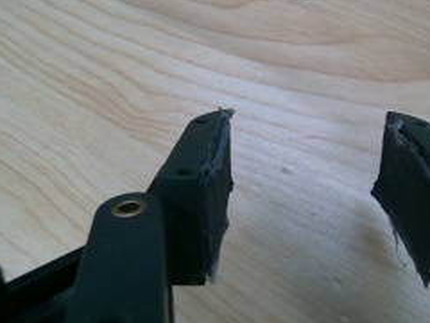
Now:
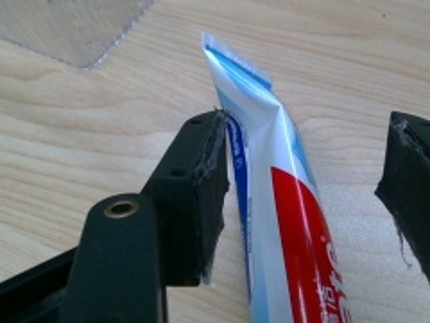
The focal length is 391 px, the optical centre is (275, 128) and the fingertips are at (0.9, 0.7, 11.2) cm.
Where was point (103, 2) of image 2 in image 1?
out of view
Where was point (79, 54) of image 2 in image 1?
out of view
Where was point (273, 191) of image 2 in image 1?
out of view
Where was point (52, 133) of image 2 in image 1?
[273, 72]
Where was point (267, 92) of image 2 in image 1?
out of view
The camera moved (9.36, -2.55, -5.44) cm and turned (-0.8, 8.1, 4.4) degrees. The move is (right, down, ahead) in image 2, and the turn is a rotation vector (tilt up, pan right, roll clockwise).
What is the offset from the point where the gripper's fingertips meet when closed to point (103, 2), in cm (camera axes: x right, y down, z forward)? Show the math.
Match in image 1: out of view, so can't triangulate
Depth ≈ 21.3 cm
Right of the camera = (x − centre x) × depth ÷ focal length = (103 − 275) × 21.3 ÷ 391 = -9.4 cm
Down from the camera = (y − centre y) × depth ÷ focal length = (2 − 128) × 21.3 ÷ 391 = -6.9 cm
Offset = (right, down, depth) − fingertips = (-9.4, -6.9, 21.3) − (0.9, 0.7, 11.2) = (-10.3, -7.6, 10.1) cm
Would the fingertips close on that exact spot? no
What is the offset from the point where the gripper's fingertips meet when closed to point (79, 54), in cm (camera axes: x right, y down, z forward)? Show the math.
Match in image 1: out of view, so can't triangulate
Depth ≈ 21.5 cm
Right of the camera = (x − centre x) × depth ÷ focal length = (79 − 275) × 21.5 ÷ 391 = -10.8 cm
Down from the camera = (y − centre y) × depth ÷ focal length = (54 − 128) × 21.5 ÷ 391 = -4.1 cm
Offset = (right, down, depth) − fingertips = (-10.8, -4.1, 21.5) − (0.9, 0.7, 11.2) = (-11.7, -4.8, 10.3) cm
Would the fingertips close on that exact spot? no
